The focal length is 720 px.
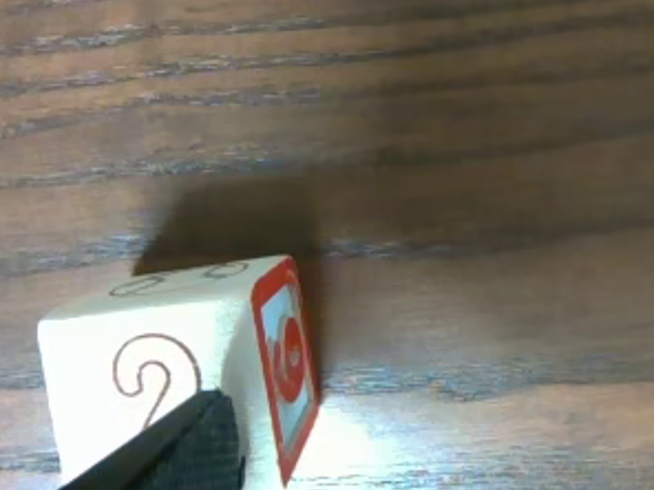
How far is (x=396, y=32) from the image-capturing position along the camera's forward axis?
12.2 centimetres

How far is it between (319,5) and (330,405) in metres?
0.071

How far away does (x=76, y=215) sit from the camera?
0.446 ft

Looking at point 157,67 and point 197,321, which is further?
point 157,67

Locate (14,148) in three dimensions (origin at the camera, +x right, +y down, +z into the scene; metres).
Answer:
(-0.054, -0.017, 0.136)

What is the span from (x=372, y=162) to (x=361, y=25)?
2.4 cm

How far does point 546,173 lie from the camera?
0.397ft

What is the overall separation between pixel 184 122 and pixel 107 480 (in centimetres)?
7.0

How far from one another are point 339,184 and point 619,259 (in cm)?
5.1

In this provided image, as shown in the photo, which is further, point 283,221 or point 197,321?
point 283,221

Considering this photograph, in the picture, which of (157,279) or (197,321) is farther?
(157,279)

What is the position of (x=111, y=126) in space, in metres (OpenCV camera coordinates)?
(-0.037, -0.021, 0.133)

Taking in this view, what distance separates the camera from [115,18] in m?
0.130

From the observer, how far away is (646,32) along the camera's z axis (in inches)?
4.52

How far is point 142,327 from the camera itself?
4.20 inches

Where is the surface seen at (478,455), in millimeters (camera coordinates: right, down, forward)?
(28, 38, 130)

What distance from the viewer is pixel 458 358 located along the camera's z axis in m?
0.128

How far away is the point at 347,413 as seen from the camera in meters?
0.133

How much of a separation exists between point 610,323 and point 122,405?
0.262ft

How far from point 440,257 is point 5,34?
0.280 ft

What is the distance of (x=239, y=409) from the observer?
10.6 cm
